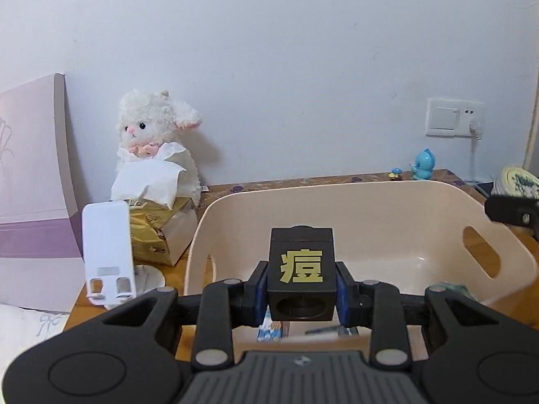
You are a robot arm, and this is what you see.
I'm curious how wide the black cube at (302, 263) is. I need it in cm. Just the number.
2.9
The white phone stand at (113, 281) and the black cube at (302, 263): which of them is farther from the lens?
white phone stand
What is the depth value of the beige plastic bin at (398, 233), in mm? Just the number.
388
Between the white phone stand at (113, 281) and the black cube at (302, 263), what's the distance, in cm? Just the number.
27.3
